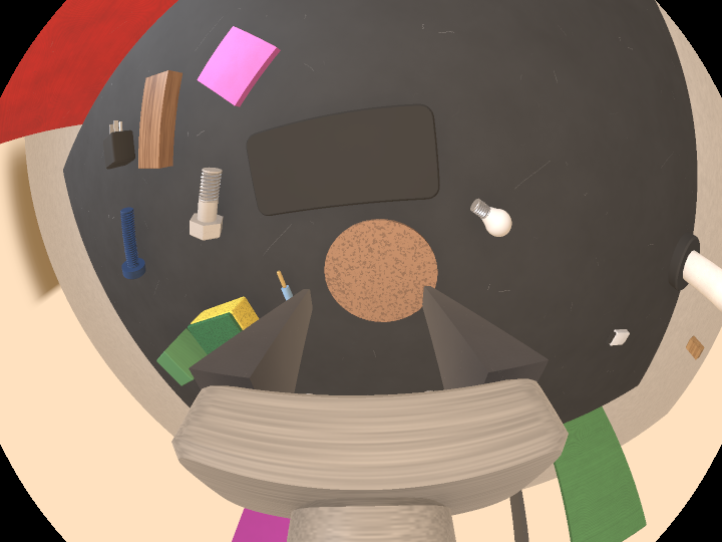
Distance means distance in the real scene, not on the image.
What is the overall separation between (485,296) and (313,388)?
24.9 centimetres

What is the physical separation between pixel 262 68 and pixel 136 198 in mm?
232

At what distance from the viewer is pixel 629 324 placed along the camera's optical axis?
0.204 meters

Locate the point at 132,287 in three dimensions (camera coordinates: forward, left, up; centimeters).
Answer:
(29.3, 38.2, -2.8)

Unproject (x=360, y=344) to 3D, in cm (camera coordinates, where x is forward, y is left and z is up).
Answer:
(26.2, 0.1, -8.0)

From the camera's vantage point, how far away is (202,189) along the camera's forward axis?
0.180 metres

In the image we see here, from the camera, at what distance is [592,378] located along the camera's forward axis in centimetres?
25.4

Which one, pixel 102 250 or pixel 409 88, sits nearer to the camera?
pixel 409 88

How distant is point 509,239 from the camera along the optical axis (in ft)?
0.623

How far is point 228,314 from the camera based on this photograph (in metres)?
0.223

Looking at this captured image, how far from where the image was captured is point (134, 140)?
0.184 meters

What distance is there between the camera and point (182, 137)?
0.598ft

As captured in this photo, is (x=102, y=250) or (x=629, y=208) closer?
(x=629, y=208)

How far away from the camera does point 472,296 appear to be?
21.9 centimetres

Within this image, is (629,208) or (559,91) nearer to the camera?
(559,91)

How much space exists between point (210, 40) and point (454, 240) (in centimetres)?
30.6

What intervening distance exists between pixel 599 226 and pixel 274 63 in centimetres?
33.7
